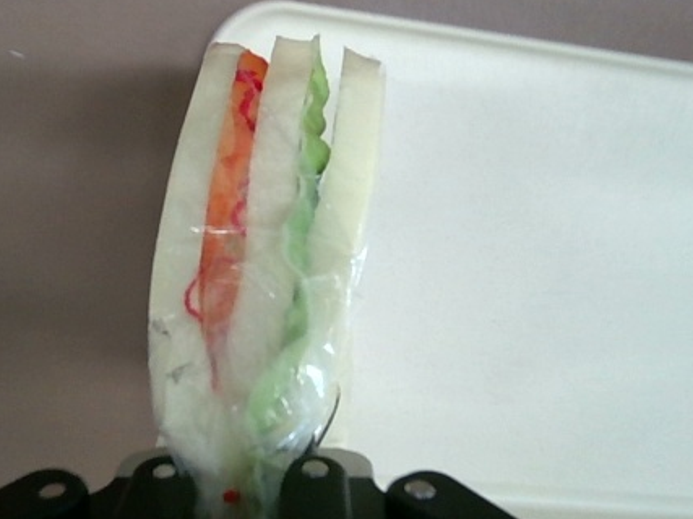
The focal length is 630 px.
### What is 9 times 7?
63

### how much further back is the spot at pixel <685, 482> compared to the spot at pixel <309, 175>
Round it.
26 centimetres

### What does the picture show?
A black gripper is at the bottom of the view with a plastic-wrapped sandwich with orange and green fillings, over a white tray on a greyish-brown surface.

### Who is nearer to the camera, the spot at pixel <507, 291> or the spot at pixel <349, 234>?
the spot at pixel <349, 234>

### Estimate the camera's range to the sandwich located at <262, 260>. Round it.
13 centimetres

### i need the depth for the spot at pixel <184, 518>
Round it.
10 centimetres

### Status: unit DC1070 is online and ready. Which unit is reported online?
DC1070

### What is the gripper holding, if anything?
It appears to be holding a sandwich in clear plastic wrap.

